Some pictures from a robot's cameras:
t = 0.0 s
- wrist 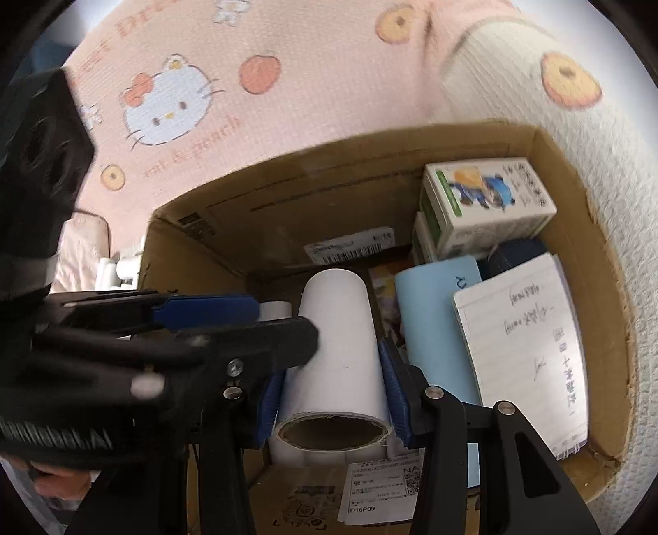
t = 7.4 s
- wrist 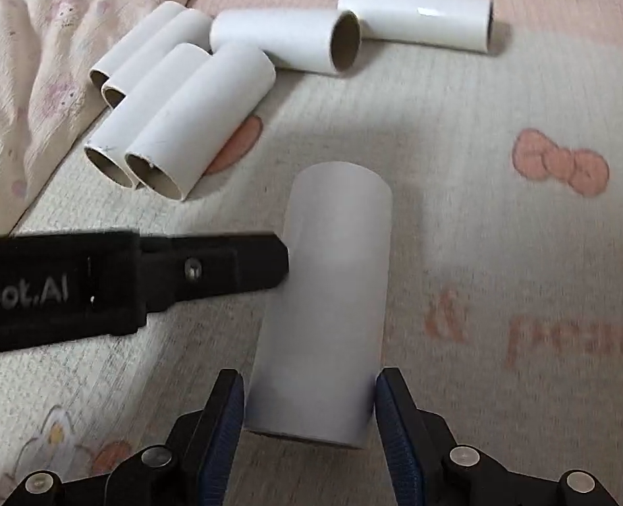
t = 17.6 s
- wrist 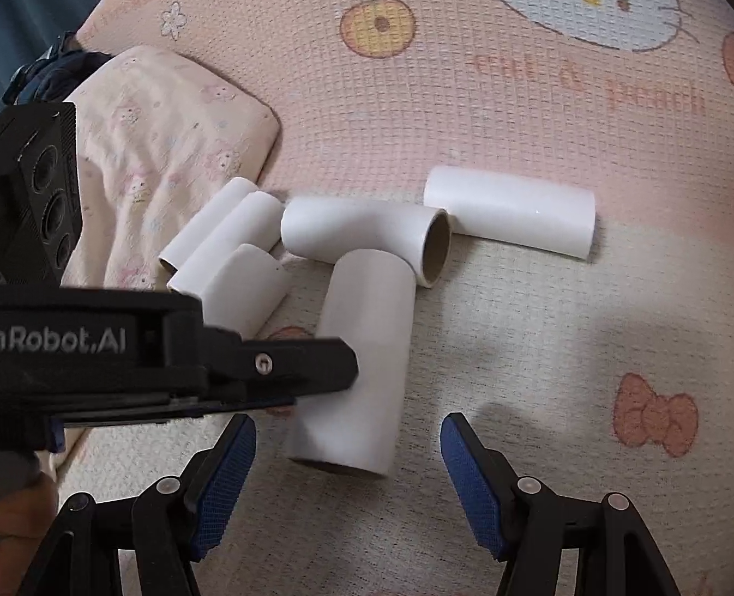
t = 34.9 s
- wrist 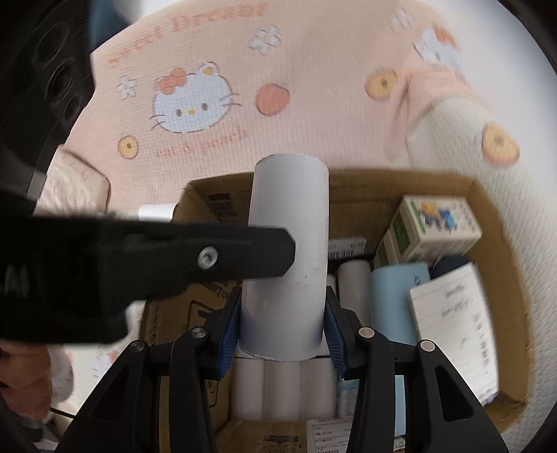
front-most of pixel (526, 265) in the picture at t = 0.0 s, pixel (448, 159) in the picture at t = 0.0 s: Pixel (526, 265) in the picture at t = 0.0 s
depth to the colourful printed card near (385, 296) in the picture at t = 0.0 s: 25 cm
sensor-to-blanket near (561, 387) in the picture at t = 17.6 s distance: 13 cm
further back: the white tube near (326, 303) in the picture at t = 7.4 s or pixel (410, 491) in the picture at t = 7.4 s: The white tube near (326, 303) in the picture at t = 7.4 s
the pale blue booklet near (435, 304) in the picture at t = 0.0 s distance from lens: 14 cm
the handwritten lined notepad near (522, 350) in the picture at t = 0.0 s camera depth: 11 cm
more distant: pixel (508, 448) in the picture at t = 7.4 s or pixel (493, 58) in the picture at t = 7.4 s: Pixel (493, 58) in the picture at t = 7.4 s
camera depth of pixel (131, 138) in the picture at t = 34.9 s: 35 cm
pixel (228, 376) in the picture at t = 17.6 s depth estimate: 8 cm
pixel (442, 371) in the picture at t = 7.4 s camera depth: 14 cm
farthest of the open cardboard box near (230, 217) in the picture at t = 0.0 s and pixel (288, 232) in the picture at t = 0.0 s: Pixel (288, 232) in the picture at t = 0.0 s
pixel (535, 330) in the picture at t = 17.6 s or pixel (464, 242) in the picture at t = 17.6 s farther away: Pixel (464, 242) in the picture at t = 17.6 s
